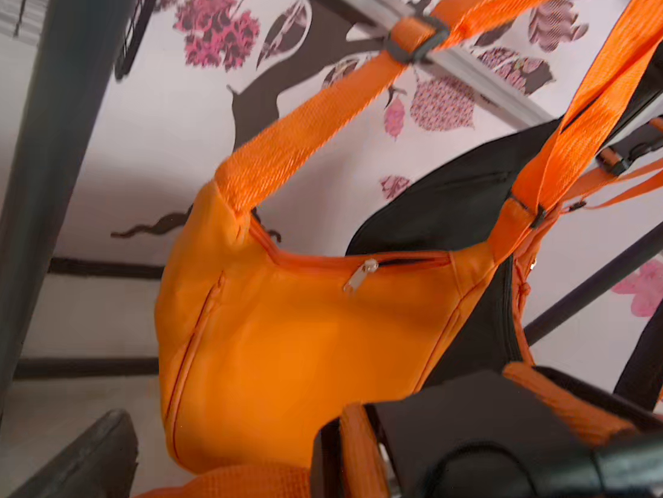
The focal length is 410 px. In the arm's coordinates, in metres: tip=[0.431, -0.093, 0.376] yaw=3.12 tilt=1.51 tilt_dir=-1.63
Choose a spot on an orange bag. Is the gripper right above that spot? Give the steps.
Orange bag: at (288, 336)
Spot straight below the gripper: (322, 434)
Gap right in the image ≈ 0.062 m (measured parallel to the ground, though from here the point appears left of the landing spot)
Gap up in the image ≈ 0.172 m
Image right, in the arm's axes = (cos(yaw), sin(yaw)) = (cos(3.12), sin(3.12)) = (-1.000, 0.022)
Image up, in the arm's axes = (-sin(yaw), cos(yaw)) = (-0.022, -1.000)
Move = gap right × image right + gap up × image up = 0.062 × (-1.000, 0.022) + 0.172 × (-0.022, -1.000) = (-0.066, -0.171) m
Goal = tip + move = (0.431, -0.093) + (-0.066, -0.171) = (0.365, -0.264) m
Distance to move = √((-0.066)² + (-0.171)²) = 0.183 m
Lined up (within 0.02 m)? 0.183 ≥ 0.02, so no
